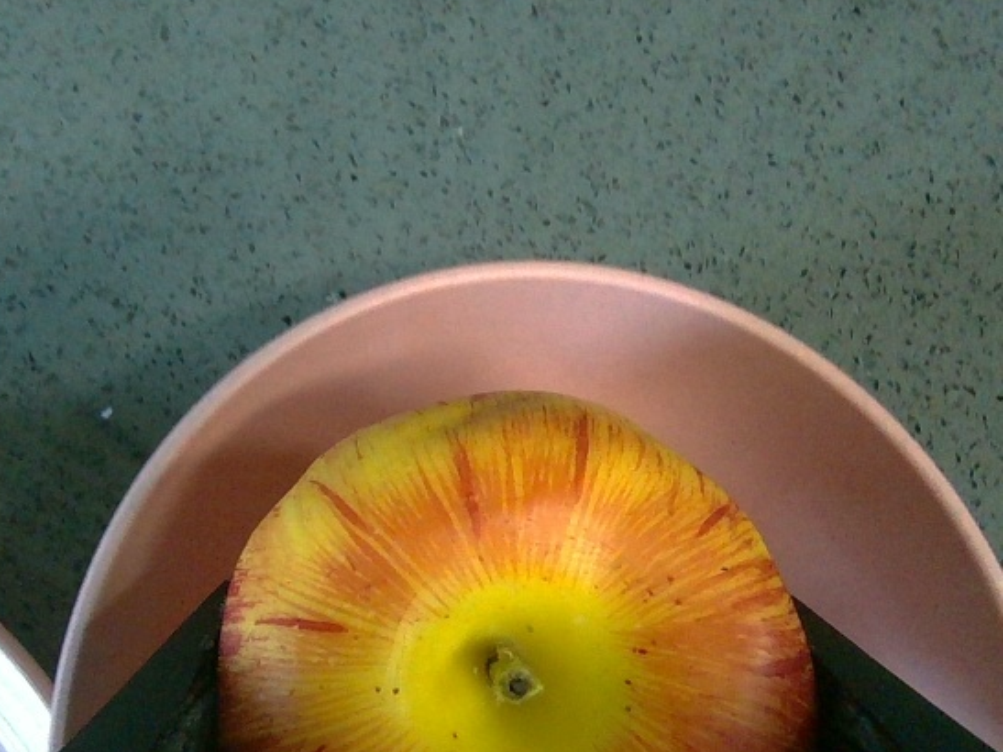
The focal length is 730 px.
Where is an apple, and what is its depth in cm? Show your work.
Pixel: (512, 639)
Endpoints: (222, 628), (800, 628)
Apparent size = 800 − 222 = 578 px
Real size ≈ 6.0 cm
Distance = focal length × real size / apparent size = 730 × 6.0 / 578 = 7.6 cm
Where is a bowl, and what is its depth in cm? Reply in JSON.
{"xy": [875, 523], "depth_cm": 11.1}
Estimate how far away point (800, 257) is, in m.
0.179
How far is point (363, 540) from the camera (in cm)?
7.2
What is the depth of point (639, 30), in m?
0.198
